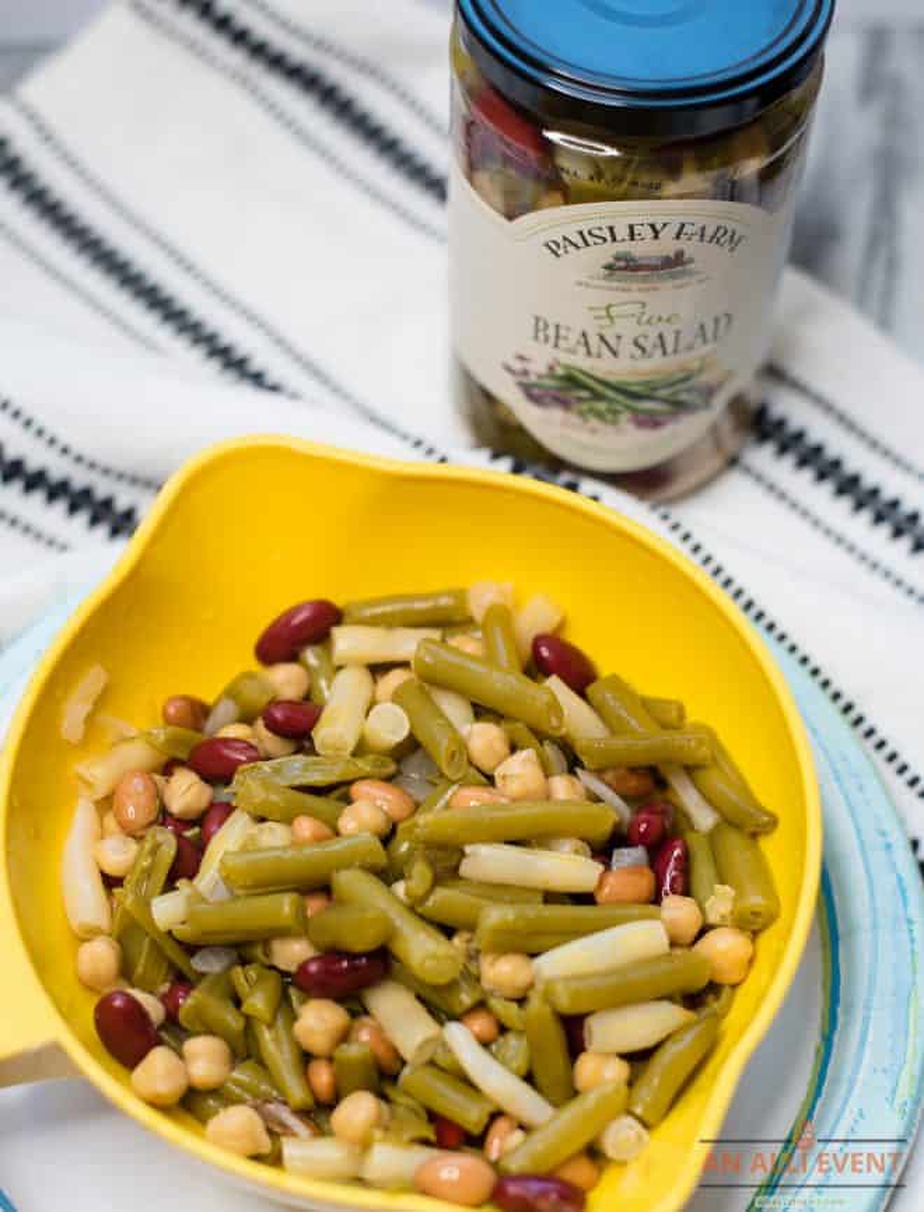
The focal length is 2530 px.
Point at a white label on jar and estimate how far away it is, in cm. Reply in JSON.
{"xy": [615, 316], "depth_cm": 60.5}
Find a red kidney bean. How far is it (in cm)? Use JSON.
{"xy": [340, 973], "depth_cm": 52.7}
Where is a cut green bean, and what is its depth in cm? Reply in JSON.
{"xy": [300, 864], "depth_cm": 53.8}
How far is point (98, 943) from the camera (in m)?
0.543
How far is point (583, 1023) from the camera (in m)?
0.532
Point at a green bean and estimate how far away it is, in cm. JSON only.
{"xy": [518, 822], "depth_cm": 54.2}
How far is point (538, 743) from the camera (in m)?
0.573
